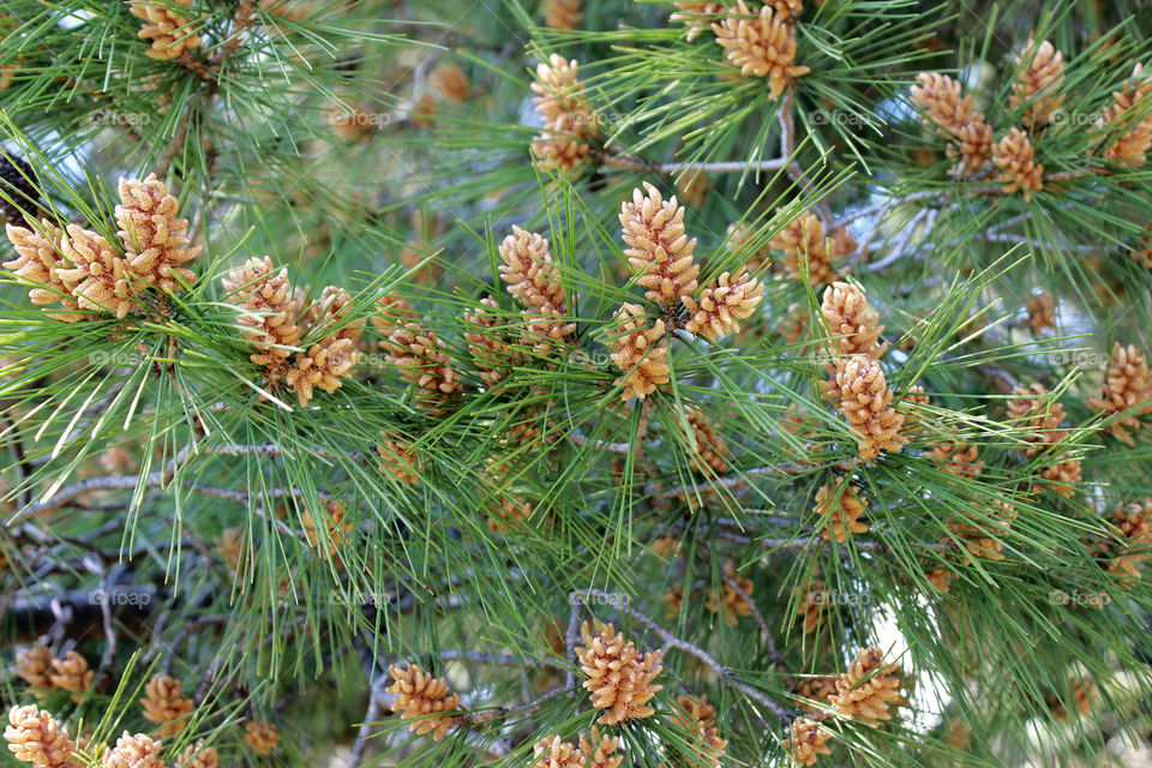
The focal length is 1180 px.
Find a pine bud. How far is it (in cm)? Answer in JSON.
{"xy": [659, 246], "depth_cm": 39.2}
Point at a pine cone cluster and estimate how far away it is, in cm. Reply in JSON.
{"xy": [291, 327], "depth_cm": 40.1}
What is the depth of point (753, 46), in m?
0.509
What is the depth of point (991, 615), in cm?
47.2
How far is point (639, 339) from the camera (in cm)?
40.0
